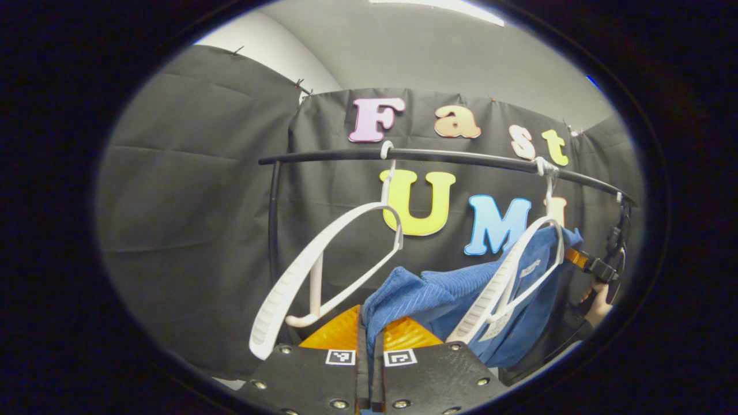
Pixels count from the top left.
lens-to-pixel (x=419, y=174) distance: 80.8 centimetres.
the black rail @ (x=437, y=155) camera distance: 22.6 centimetres.
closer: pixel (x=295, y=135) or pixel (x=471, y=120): Pixel (x=471, y=120).
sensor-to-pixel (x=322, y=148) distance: 90.8 centimetres.
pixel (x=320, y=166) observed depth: 87.2 centimetres.
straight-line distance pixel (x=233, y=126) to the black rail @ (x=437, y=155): 90.0 centimetres.
